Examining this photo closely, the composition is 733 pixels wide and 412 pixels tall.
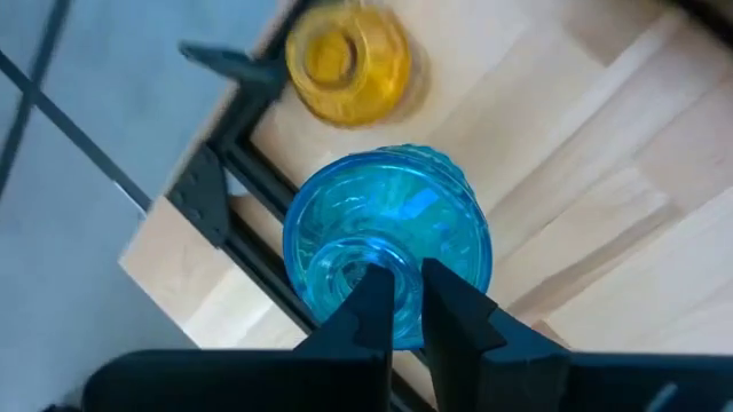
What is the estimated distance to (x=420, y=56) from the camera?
0.761 ft

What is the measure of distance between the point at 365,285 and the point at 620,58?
0.207 m

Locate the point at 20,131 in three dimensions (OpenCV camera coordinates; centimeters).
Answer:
(-142.8, -32.2, 150.0)

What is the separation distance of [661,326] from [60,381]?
8.218 feet

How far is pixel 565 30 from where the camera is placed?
20.6 cm

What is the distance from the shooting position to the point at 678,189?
8.21 inches

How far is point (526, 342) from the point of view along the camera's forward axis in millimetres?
61

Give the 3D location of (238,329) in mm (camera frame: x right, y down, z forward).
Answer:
(-117, 107, 331)

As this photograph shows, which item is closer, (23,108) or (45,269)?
(23,108)

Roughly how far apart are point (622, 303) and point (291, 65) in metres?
0.240

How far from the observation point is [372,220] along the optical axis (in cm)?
11.5

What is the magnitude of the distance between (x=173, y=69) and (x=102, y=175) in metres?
0.544

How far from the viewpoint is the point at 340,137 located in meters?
0.260

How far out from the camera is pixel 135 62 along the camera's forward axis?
1265mm

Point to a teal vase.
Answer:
(388, 247)

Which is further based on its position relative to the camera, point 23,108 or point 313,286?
point 23,108

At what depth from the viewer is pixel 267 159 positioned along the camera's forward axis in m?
0.279
